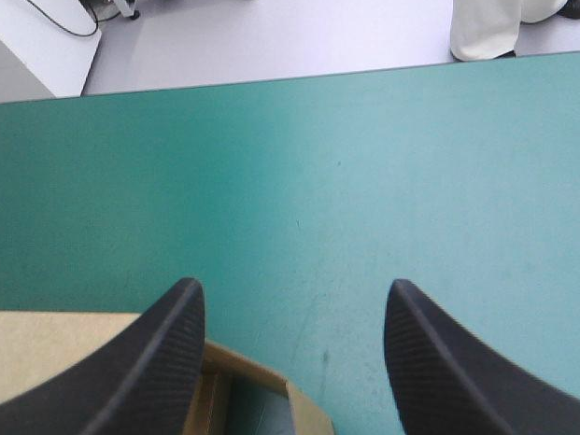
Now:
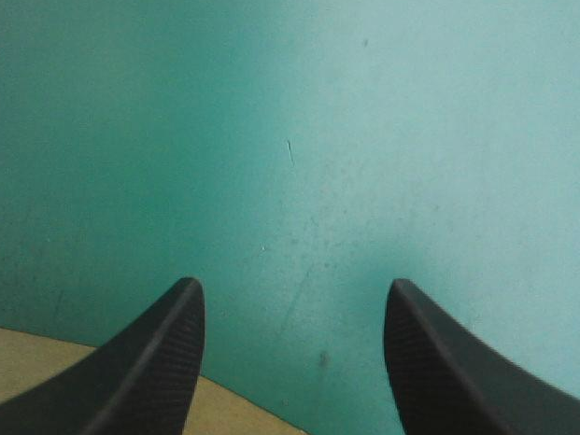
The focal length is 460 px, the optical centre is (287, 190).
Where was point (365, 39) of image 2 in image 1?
[338, 162]
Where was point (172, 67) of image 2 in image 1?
[220, 185]
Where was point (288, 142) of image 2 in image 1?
[295, 222]
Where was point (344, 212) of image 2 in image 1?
[333, 261]
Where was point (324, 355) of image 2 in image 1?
[326, 354]
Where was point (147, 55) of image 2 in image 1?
[204, 180]
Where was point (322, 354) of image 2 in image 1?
[325, 353]
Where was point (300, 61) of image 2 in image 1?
[300, 176]
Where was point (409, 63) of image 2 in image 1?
[365, 173]
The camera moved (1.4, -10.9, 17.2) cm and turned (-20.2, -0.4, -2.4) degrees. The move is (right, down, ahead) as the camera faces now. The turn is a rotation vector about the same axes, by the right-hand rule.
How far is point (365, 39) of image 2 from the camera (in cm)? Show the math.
In image 1: (338, 162)
Lens distortion: small
Without the rotation = (338, 162) rotated by (20.2, 0.4, 2.4) degrees = (351, -9)
Shift in y = -9 - 39 = -48 px
Pixels from centre = -9 - 190 = -199 px
Depth = (focal length * move down - pixels from centre * move ahead) / shift = (460 * (-10.9) - (-199) * 17.2) / (-48) = (-5014 - (-3422.8)) / (-48) = -1591.2 / (-48) = 33.1 cm
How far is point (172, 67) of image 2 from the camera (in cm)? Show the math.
In image 1: (220, 185)
Lens distortion: small
Without the rotation = (220, 185) rotated by (20.2, 0.4, 2.4) degrees = (223, 12)
Shift in y = 12 - 67 = -55 px
Pixels from centre = 12 - 190 = -178 px
Depth = (focal length * move down - pixels from centre * move ahead) / shift = (460 * (-10.9) - (-178) * 17.2) / (-55) = (-5014 - (-3061.6)) / (-55) = -1952.4 / (-55) = 35.5 cm
